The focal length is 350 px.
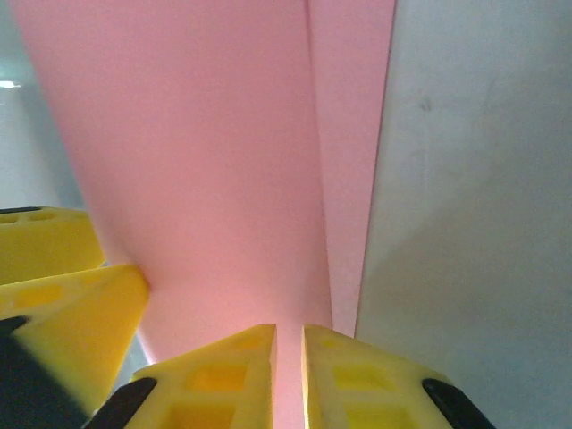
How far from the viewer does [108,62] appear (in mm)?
88

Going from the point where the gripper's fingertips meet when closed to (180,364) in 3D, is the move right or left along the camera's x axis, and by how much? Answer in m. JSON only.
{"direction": "left", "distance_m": 0.022}

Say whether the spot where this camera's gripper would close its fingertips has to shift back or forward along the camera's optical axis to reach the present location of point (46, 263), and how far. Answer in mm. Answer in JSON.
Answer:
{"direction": "forward", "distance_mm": 47}

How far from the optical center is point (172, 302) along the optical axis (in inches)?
4.81

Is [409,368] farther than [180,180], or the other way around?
[180,180]

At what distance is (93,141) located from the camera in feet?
0.337

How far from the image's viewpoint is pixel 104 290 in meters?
0.101

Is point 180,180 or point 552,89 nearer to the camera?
point 552,89

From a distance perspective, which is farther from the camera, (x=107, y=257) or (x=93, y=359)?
(x=107, y=257)

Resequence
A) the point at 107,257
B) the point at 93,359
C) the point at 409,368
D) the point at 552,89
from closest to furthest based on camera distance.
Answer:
the point at 552,89 < the point at 409,368 < the point at 93,359 < the point at 107,257

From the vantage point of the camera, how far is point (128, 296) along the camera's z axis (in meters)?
0.111

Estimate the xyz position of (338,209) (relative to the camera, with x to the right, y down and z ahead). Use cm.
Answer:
(1.2, -0.1, 7.5)

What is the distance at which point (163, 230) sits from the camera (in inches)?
4.25

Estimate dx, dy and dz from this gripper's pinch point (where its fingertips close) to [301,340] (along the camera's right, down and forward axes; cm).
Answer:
(0.4, 0.3, 0.6)

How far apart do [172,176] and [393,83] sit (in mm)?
64

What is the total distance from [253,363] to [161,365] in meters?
0.018

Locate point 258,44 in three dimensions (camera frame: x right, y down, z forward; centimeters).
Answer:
(-0.5, -3.4, 6.9)

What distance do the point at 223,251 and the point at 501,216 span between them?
0.070m

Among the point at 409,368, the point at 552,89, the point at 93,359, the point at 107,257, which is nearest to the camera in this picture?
the point at 552,89

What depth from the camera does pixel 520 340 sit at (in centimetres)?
6.1

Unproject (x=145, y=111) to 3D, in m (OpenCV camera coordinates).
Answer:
(-0.036, -0.027, 0.090)

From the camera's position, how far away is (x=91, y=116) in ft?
0.323

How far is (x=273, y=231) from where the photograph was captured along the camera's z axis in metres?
0.090

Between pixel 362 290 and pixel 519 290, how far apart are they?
3.1 cm

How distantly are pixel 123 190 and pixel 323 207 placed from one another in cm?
6.5

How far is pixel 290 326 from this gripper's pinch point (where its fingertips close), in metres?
0.008
